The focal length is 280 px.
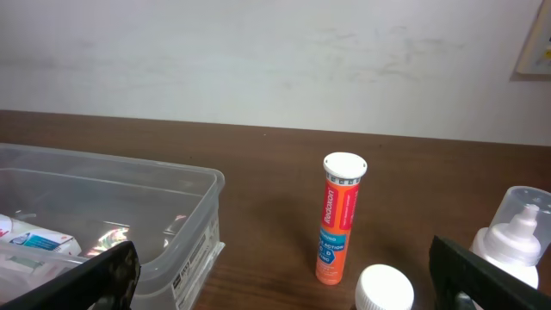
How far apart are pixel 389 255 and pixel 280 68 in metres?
0.396

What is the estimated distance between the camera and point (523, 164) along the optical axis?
19.26 inches

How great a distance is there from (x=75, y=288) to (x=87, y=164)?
30.6 cm

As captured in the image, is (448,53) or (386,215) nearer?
(386,215)

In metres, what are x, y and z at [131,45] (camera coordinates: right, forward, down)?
(-0.301, 0.590, -0.231)

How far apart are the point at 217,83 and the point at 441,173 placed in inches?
18.12

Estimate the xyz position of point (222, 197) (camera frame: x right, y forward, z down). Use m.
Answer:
(-0.073, 0.405, 0.063)

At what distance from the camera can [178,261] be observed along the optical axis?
207mm

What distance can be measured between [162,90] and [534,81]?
730 millimetres

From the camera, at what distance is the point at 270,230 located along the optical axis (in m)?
0.346

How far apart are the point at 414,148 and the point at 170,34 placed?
53.6 centimetres

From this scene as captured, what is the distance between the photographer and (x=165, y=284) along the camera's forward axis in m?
0.200

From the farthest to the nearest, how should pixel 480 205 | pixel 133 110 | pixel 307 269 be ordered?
pixel 133 110 → pixel 480 205 → pixel 307 269

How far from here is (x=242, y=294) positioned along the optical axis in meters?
0.269

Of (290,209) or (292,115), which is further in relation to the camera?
(292,115)

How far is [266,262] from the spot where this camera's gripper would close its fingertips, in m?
0.225

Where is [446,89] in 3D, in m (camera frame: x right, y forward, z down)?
(0.330, 0.527, -0.123)

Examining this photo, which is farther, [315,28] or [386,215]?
[315,28]

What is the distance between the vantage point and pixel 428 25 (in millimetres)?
484

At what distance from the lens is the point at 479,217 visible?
36.7cm

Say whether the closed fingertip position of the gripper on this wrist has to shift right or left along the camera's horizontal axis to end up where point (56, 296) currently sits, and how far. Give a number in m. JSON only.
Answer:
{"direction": "left", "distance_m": 0.046}

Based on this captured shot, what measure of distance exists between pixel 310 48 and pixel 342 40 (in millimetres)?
60

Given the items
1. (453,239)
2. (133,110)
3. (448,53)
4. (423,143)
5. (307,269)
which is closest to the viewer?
(307,269)

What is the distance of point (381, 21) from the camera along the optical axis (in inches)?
19.39

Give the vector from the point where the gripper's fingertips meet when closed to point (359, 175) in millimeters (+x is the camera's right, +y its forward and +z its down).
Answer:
(66, 119, -19)

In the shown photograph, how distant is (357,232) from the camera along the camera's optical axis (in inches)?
13.52

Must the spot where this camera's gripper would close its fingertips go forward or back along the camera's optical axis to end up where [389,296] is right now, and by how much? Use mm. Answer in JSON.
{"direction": "forward", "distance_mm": 52}
